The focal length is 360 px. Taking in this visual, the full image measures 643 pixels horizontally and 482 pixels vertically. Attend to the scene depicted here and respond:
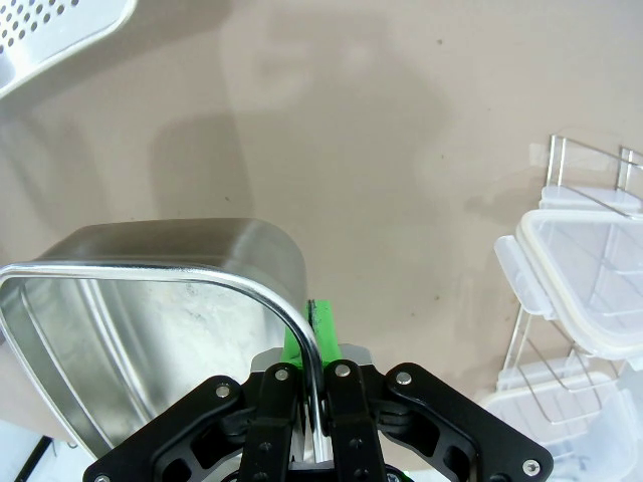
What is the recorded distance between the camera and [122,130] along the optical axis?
246 millimetres

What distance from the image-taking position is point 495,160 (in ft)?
0.822

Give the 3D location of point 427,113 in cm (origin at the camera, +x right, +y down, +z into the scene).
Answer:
(7.2, -9.4, 23.9)

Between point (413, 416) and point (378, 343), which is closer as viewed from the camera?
point (413, 416)

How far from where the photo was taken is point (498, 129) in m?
0.241

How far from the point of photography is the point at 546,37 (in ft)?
0.695

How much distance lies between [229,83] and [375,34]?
0.350 feet

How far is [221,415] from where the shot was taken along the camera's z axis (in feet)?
0.309

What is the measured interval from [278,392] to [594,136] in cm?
30.8

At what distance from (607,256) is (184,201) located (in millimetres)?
386

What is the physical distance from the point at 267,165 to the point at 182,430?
0.201m

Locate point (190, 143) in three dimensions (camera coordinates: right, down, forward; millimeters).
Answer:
(-100, -77, 249)

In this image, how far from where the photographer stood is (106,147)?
0.251 meters

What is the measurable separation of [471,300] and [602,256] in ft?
0.478

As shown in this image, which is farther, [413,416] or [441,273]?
[441,273]

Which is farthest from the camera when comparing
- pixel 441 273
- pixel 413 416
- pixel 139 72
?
pixel 441 273

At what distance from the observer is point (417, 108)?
9.38 inches

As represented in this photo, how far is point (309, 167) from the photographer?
255mm

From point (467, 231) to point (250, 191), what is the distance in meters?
0.169

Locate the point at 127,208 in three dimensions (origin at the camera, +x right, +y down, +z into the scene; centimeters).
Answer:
(-16.4, -3.2, 27.1)

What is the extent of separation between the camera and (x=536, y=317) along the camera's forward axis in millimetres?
303

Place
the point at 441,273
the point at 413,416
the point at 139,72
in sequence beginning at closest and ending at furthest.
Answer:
the point at 413,416, the point at 139,72, the point at 441,273

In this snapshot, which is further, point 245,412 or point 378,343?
point 378,343
